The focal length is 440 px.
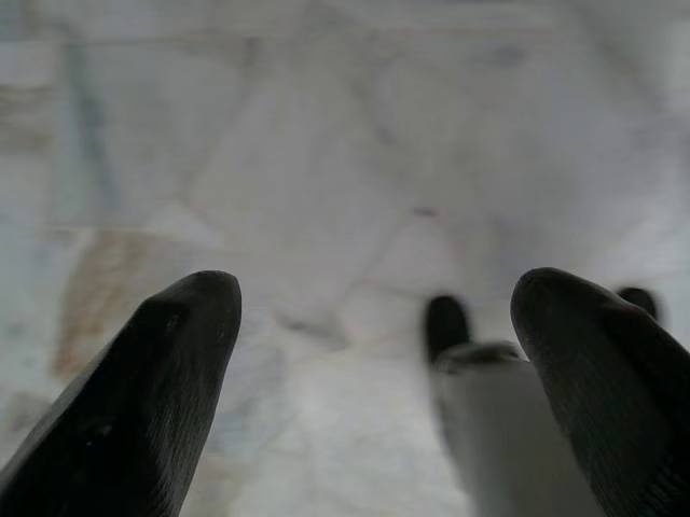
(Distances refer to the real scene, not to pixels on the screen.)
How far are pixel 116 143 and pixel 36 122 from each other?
0.17 meters

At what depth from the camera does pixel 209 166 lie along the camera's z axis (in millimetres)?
773

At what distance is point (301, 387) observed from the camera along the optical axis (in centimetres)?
69.2

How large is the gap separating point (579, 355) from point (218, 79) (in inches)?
32.85

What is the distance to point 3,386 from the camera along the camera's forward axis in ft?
2.65

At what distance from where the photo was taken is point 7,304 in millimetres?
813

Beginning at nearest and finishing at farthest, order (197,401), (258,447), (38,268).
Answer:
(197,401), (258,447), (38,268)

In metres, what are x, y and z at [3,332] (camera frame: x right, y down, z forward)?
(-0.645, 0.132, 0.811)

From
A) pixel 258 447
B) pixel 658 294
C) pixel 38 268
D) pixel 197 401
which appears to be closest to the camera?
pixel 197 401

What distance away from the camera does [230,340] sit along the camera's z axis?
0.10 meters

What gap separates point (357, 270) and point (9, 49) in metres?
0.80

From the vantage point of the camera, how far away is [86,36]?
0.82 m

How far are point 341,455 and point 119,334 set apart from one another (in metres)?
0.68

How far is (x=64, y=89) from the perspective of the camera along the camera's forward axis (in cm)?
81.8

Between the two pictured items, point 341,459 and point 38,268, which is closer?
point 341,459

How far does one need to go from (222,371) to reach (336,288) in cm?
58.6

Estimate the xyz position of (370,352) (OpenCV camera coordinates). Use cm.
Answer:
(3.1, 14.1, 67.2)

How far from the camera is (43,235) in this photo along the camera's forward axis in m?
0.81

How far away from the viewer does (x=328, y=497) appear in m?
0.69

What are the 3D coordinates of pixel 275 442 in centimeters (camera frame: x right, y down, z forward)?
(-11.9, 29.0, 70.1)

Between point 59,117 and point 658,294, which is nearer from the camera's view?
point 658,294

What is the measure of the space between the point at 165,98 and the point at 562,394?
86.9cm
